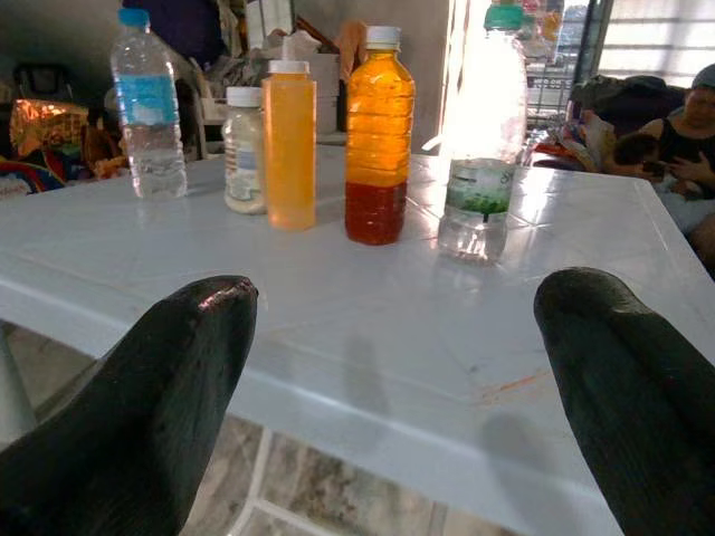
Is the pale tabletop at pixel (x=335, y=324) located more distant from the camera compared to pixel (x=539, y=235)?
no
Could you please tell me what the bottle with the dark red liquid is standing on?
The white table
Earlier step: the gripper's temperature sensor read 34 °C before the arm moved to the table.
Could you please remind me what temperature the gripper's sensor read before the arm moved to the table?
34 °C
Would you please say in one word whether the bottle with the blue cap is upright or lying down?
Upright
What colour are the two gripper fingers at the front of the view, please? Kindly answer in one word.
Black
